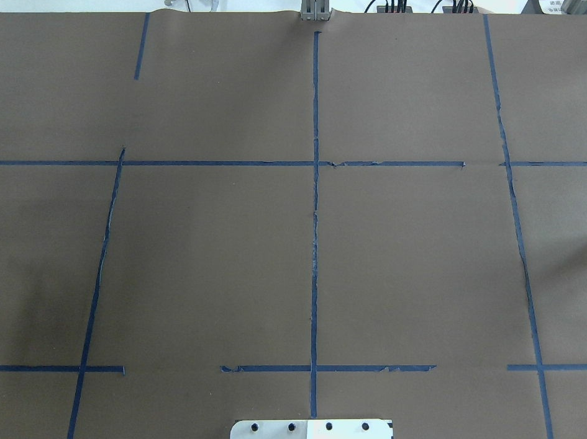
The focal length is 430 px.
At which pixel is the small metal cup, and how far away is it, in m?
(574, 3), 1.075 m
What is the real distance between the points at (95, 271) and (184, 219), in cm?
18.8
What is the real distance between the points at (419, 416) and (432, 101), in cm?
64.1
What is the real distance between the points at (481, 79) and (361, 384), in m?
0.707
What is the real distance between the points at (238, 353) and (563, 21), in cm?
105.0
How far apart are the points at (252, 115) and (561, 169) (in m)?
0.664
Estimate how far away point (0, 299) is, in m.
0.792
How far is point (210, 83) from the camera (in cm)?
97.1
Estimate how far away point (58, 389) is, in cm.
73.8
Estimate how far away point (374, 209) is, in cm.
86.2
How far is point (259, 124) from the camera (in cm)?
93.0
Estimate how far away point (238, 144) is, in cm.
91.2
